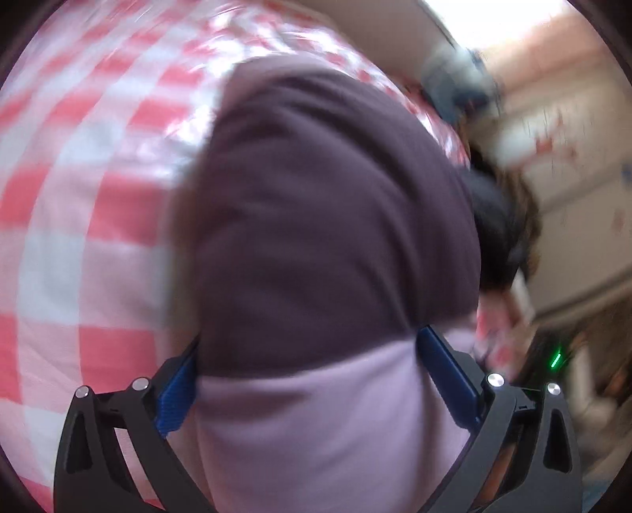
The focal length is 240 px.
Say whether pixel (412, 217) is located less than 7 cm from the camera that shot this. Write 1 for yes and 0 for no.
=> 0
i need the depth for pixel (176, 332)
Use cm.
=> 12.8 cm
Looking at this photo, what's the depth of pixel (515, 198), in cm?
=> 78.8 cm
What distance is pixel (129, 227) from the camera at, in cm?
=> 12.7 cm
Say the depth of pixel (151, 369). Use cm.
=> 11.1 cm
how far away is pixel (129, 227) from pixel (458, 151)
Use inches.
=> 41.0 in
